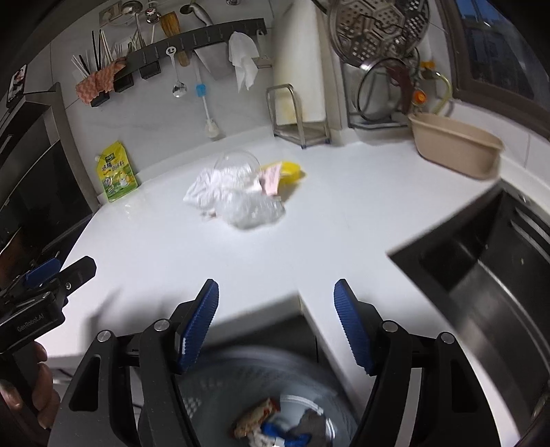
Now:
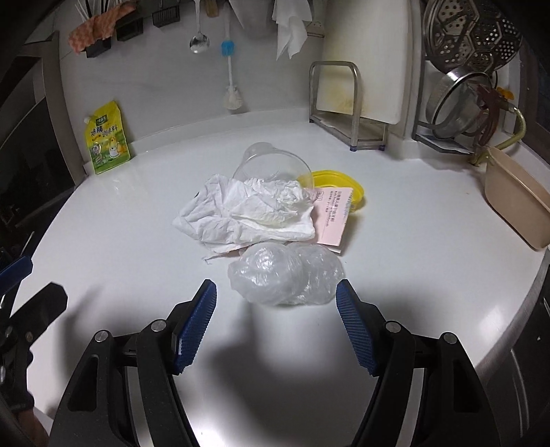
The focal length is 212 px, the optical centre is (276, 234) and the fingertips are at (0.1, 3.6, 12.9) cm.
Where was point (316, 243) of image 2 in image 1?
[263, 194]
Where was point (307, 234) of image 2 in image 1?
[257, 190]
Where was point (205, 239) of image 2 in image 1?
[202, 205]
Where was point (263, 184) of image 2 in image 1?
[230, 169]
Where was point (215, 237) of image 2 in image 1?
[208, 201]
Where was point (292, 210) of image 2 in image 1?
[247, 179]
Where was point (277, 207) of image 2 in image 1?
[238, 178]
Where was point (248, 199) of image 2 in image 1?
[223, 177]
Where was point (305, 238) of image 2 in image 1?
[256, 192]
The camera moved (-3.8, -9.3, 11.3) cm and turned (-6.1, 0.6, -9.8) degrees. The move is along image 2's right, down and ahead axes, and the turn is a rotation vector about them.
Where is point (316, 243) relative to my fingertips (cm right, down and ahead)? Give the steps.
In image 1: (263, 194)
Lens distortion: small
Without the rotation = (263, 194) rotated by (6.1, -0.6, 9.8) degrees = (270, 168)
Shift in y = 168 - 243 = -75 px
Pixels from centre = 168 - 234 = -66 px
Depth = (focal length × move down - pixels from centre × move ahead) / shift = (212 × (-9.3) - (-66) × 11.3) / (-75) = (-1971.6 - (-745.8)) / (-75) = -1225.8 / (-75) = 16.3 cm
Right of the camera = (x - centre x) × depth / focal length = (316 - 276) × 16.3 / 212 = 3.1 cm
Down from the camera = (y - centre y) × depth / focal length = (243 - 234) × 16.3 / 212 = 0.7 cm
From the fingertips = (right, down, depth) - fingertips = (3.1, 0.7, 16.3) - (0.1, 3.6, 12.9) = (3.0, -2.9, 3.4) cm
Is that point where the fingertips would close? no
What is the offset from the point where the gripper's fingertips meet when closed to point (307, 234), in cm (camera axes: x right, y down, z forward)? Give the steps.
In image 1: (257, 190)
Lens distortion: small
Without the rotation = (257, 190) rotated by (6.1, -0.6, 9.8) degrees = (264, 163)
Shift in y = 163 - 234 = -71 px
Pixels from centre = 163 - 234 = -71 px
Depth = (focal length × move down - pixels from centre × move ahead) / shift = (212 × (-9.3) - (-71) × 11.3) / (-71) = (-1971.6 - (-802.3)) / (-71) = -1169.3 / (-71) = 16.5 cm
Right of the camera = (x - centre x) × depth / focal length = (307 - 276) × 16.5 / 212 = 2.4 cm
Down from the camera = (y - centre y) × depth / focal length = (234 - 234) × 16.5 / 212 = 0.0 cm
From the fingertips = (right, down, depth) - fingertips = (2.4, 0.0, 16.5) - (0.1, 3.6, 12.9) = (2.3, -3.6, 3.6) cm
Is that point where the fingertips would close? no
